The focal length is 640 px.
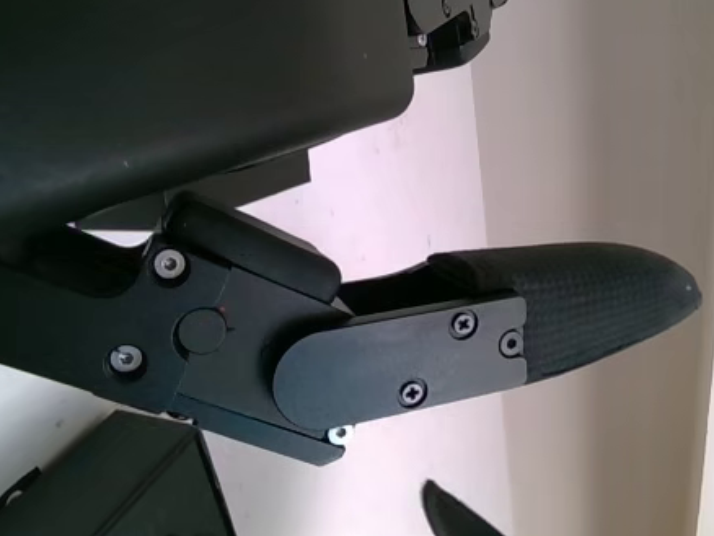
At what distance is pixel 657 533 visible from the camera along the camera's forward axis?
0.477 m

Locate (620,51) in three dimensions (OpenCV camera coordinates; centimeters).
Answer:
(14.7, -12.1, 35.0)

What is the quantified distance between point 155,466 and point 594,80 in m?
0.325

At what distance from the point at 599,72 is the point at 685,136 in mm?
59

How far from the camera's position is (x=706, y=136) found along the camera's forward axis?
0.341 meters

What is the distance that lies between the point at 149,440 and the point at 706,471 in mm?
395

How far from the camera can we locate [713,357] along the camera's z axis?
0.386 metres

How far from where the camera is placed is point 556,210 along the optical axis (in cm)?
40.8

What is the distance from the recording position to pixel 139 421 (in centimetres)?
15.5

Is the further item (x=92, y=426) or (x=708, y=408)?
(x=708, y=408)

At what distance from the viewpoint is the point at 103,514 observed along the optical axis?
0.132 metres

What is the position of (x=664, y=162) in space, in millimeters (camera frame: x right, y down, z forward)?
(175, -60, 360)

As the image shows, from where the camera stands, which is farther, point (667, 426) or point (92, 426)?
point (667, 426)

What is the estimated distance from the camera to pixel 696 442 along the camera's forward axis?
1.385 feet

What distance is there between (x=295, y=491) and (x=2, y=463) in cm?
12.1

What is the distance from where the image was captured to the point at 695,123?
0.342 meters

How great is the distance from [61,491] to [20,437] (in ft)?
0.052

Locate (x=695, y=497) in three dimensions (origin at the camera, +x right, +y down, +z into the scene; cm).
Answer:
(23.1, 15.7, 44.0)

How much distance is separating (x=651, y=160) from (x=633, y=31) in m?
0.073

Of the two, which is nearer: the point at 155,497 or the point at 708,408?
the point at 155,497

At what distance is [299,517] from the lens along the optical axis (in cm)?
24.3
